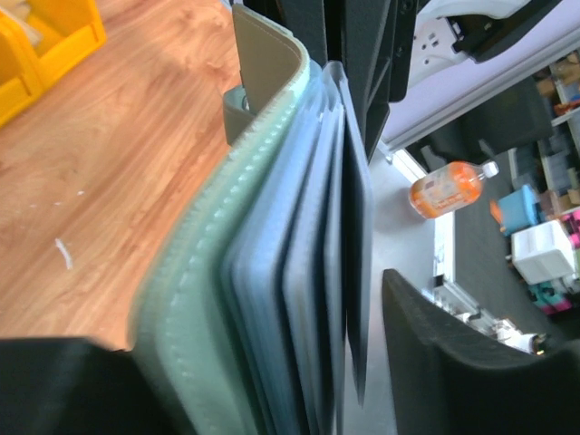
Depth estimate for the spot at <522, 209>, please. [centimetres] Answer in JSON. -> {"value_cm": 389.5}
Measured from the camera, is the spot at <504, 181> farther than the spot at <100, 232>? Answer in JSON. -> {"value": true}
In this picture, how far from the camera is the spot at <467, 265> in centimetres? Answer in JSON. -> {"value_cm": 308.7}
Does the spot at <214, 90> lie farther from the camera than the spot at <388, 72>? Answer in JSON. -> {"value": true}
What depth would a depth sensor at the camera report for the spot at <447, 234> in centimetres? Answer in JSON. -> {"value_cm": 101.6}
how far is the spot at <467, 265> from the spot at <447, 234> in real life
[centimetres] Answer in JSON. -> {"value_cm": 234.5}
